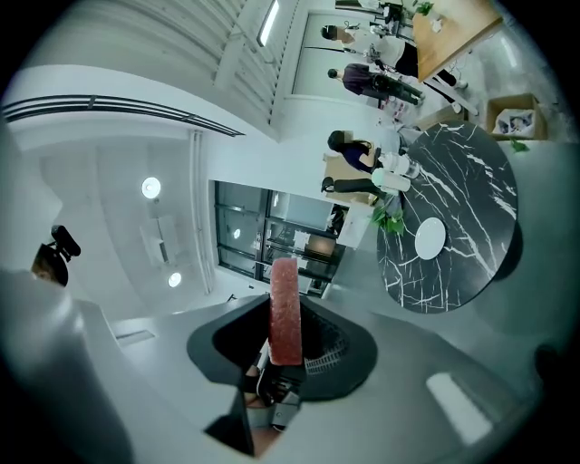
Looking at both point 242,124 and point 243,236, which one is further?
point 243,236

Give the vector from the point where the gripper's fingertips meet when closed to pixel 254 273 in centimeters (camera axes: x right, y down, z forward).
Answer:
(-133.4, 169.2, 508.7)

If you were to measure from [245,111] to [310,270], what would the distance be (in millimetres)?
4503

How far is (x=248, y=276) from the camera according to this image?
5341 mm

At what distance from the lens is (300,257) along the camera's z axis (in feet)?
14.50

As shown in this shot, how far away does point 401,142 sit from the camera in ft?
3.42

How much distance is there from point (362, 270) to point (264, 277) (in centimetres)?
395.0

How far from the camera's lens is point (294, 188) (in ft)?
10.89

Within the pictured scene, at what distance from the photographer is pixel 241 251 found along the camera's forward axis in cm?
506.0

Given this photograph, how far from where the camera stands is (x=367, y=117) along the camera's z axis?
89.99 inches

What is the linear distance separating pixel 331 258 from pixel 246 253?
3.04 m

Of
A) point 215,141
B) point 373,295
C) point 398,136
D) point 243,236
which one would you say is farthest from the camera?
point 243,236

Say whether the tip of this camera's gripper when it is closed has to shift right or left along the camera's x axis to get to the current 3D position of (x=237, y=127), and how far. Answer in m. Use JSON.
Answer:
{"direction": "left", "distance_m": 0.824}

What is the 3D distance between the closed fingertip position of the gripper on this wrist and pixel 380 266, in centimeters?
83.4

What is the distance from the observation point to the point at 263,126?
6.982ft

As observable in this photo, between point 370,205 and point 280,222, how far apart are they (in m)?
2.48

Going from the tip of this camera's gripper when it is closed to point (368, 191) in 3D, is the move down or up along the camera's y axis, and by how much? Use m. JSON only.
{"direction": "up", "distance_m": 0.506}

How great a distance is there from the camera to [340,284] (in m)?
3.42

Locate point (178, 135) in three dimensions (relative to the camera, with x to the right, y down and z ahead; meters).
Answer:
(-2.909, -2.505, 2.637)

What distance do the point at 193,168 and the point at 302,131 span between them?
10.466 feet

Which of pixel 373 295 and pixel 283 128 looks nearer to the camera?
pixel 373 295

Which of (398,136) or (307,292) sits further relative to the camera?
(307,292)

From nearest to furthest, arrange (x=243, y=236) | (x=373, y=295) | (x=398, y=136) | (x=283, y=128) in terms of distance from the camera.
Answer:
(x=398, y=136) → (x=373, y=295) → (x=283, y=128) → (x=243, y=236)

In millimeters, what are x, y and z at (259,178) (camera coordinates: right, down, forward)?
(-747, -1347, 3434)

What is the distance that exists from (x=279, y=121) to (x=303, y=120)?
56.6 centimetres

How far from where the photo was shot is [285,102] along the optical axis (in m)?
2.57

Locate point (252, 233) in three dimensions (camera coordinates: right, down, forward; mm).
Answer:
(-1225, 141, 4606)
